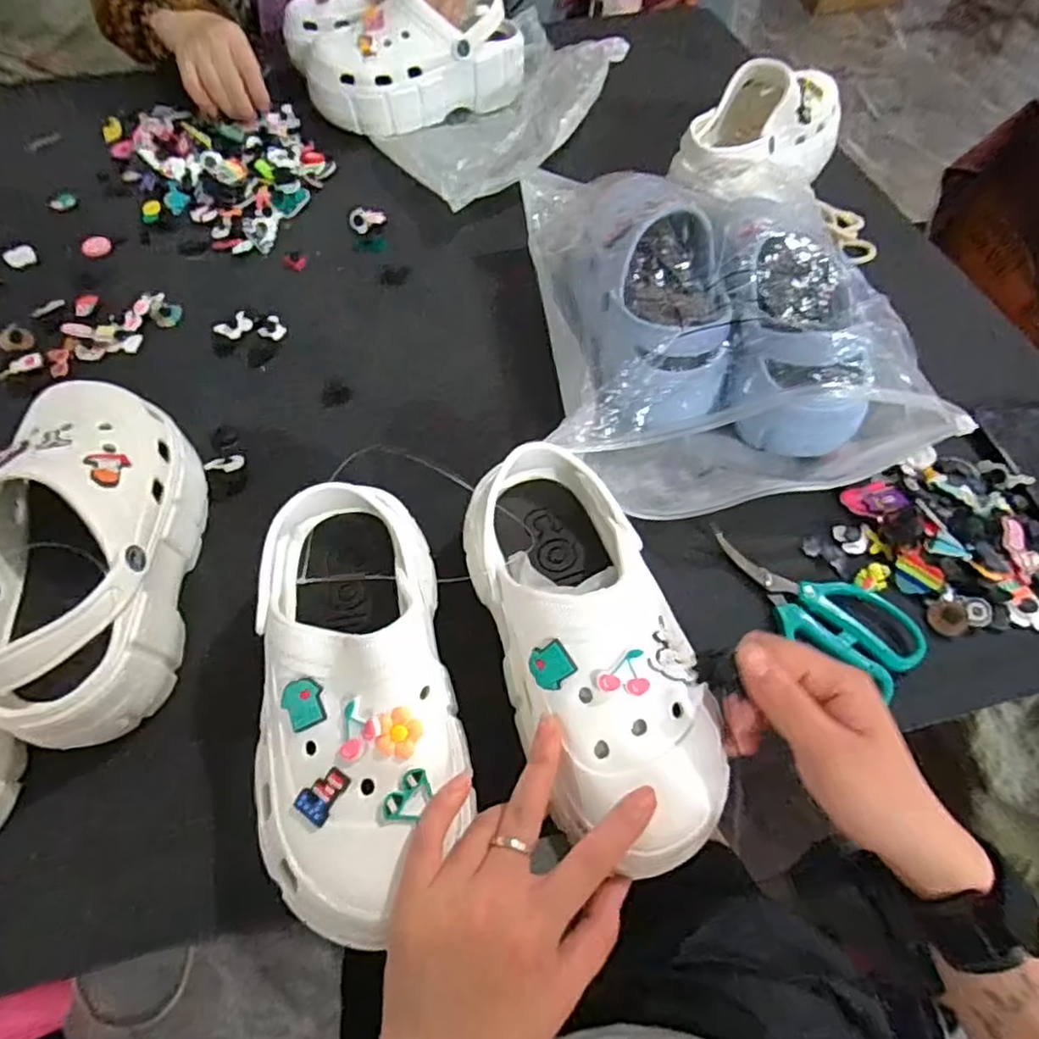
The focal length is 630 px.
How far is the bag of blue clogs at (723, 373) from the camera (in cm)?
51.8
